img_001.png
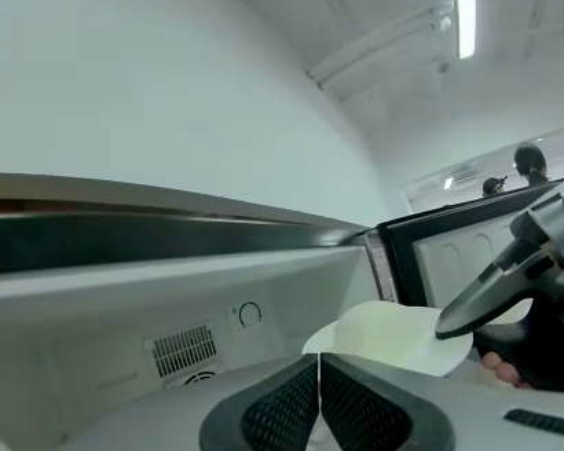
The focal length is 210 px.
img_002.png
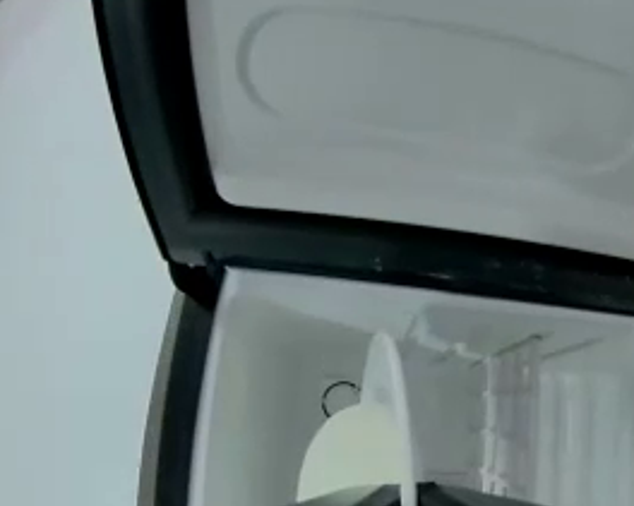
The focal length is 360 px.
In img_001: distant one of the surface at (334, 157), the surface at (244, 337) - the surface at (334, 157)
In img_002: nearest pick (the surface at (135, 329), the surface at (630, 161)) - the surface at (630, 161)
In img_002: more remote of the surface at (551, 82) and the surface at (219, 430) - the surface at (219, 430)
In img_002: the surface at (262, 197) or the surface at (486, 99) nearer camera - the surface at (486, 99)
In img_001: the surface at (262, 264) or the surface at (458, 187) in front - the surface at (262, 264)
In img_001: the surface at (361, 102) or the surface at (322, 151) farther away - the surface at (361, 102)
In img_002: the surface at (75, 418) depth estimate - 0.5 m
